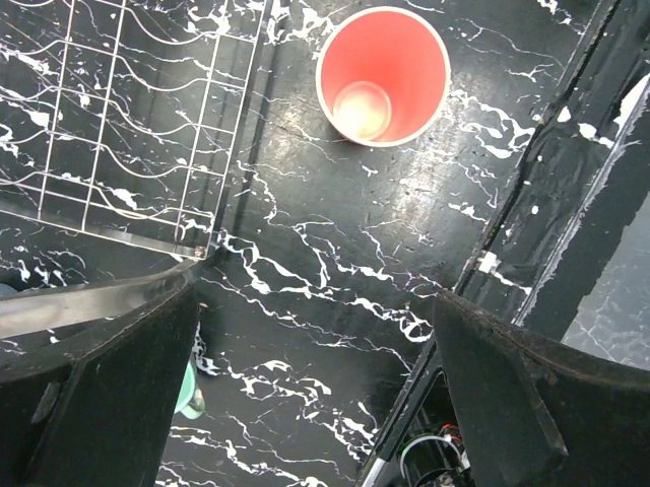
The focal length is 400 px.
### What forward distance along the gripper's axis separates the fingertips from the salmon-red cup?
roughly 0.248 meters

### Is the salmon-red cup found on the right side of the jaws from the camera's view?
yep

